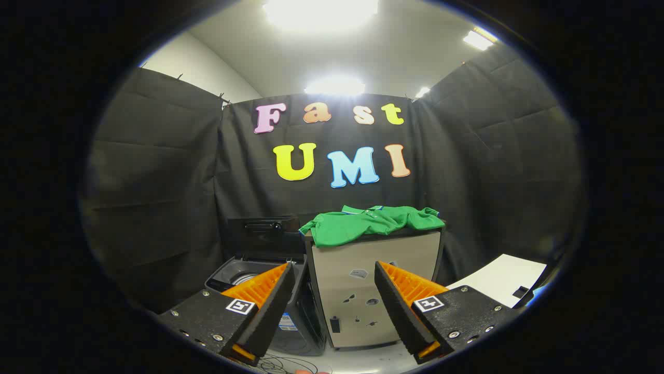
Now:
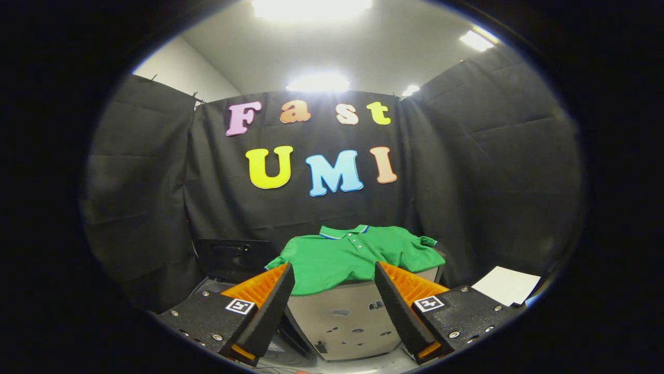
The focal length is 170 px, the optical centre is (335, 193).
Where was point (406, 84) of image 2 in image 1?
[418, 87]
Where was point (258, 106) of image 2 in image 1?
[283, 107]
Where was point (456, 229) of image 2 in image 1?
[464, 219]
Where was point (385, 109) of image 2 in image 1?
[398, 110]
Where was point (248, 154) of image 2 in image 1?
[275, 149]
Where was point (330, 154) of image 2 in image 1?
[349, 150]
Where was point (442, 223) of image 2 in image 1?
[451, 213]
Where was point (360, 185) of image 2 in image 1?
[376, 178]
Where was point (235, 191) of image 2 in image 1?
[263, 183]
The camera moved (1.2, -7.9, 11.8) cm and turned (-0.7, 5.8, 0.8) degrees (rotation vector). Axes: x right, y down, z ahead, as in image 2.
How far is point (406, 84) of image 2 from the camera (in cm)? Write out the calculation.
In image 1: (418, 87)
Lens distortion: too large to triangulate
Depth by eye ~ 229.1 cm
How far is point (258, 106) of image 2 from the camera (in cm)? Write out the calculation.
In image 1: (283, 107)
Lens distortion: too large to triangulate
Depth by eye ~ 102.1 cm
